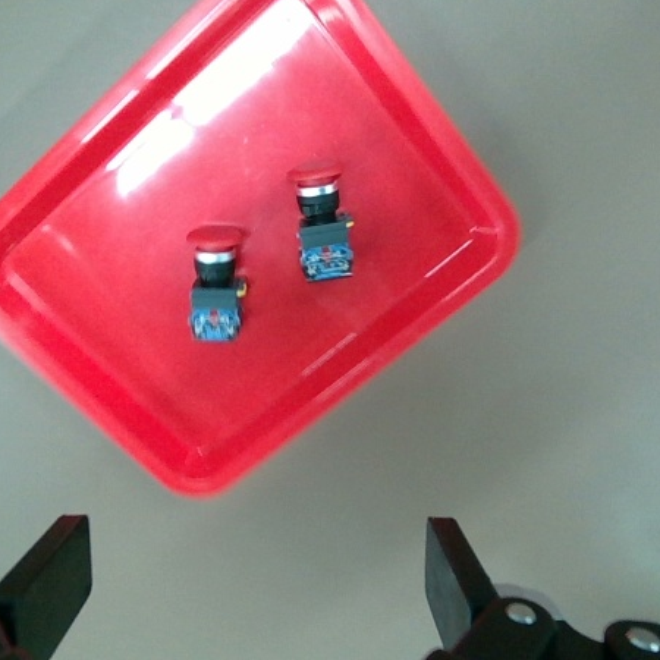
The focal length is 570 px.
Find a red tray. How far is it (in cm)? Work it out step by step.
Position in the image: (118, 292)
Endpoints: (74, 404), (416, 74)
Size in the image = √((416 - 74)² + (404 - 74)²) = 475 px
Actual size ≈ 32.9 cm
Distance = focal length · actual size / size in the image = 570 · 32.9 / 475 = 39.5 cm
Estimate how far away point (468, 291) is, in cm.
40.0
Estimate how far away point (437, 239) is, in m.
0.417
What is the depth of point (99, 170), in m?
0.394
